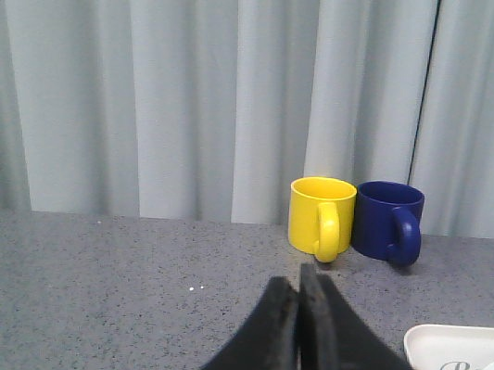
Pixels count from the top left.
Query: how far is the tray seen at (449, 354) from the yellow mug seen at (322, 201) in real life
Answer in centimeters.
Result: approx 23.1 cm
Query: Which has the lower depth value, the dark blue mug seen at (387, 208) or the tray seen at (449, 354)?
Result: The tray is closer to the camera.
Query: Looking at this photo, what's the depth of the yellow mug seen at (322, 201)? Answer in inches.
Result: The depth is 22.5 in.
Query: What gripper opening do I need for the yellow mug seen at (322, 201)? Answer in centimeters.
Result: Best guess: 8.3 cm.
